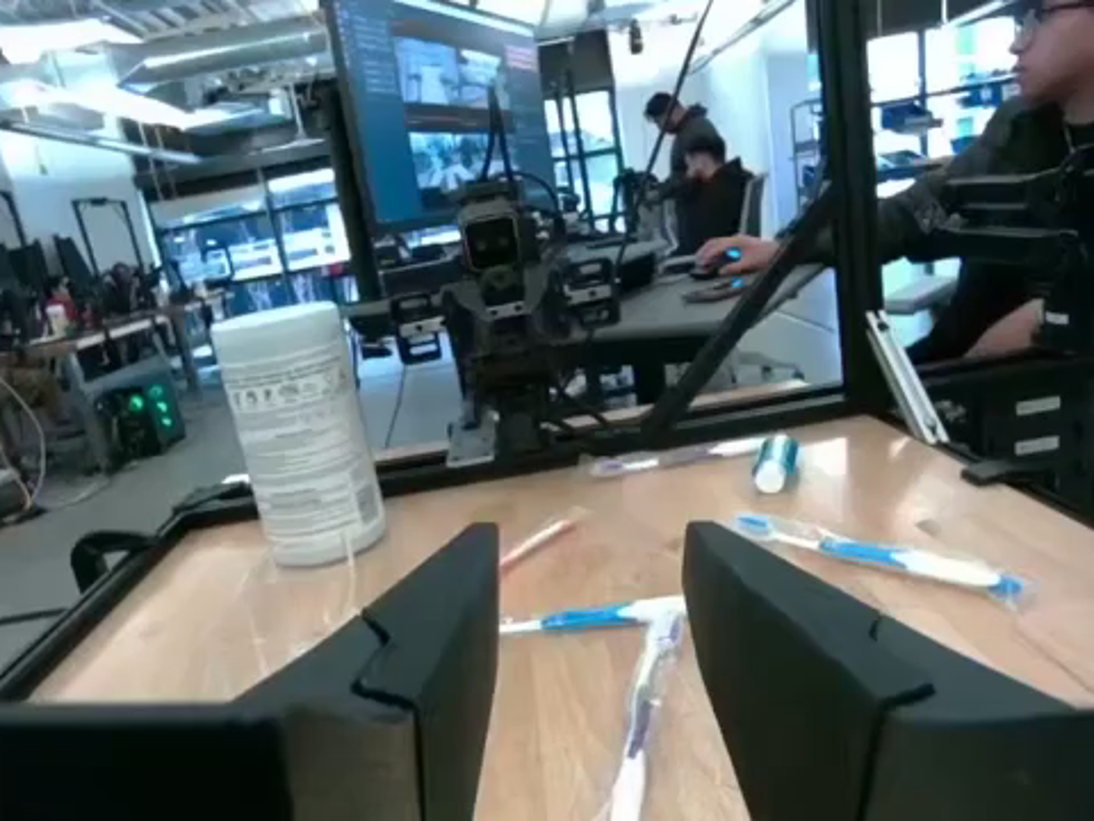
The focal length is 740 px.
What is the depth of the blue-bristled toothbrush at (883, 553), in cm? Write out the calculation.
Physical size ≈ 18.5 cm
Edges: (739, 518), (1025, 589)
Size in the image = √((1025 - 739)² + (589 - 518)²) = 295 px
Distance = focal length · physical size / size in the image = 740 · 18.5 / 295 = 46.4 cm
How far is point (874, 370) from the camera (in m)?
0.746
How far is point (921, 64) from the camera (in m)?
4.425
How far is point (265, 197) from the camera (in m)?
5.277
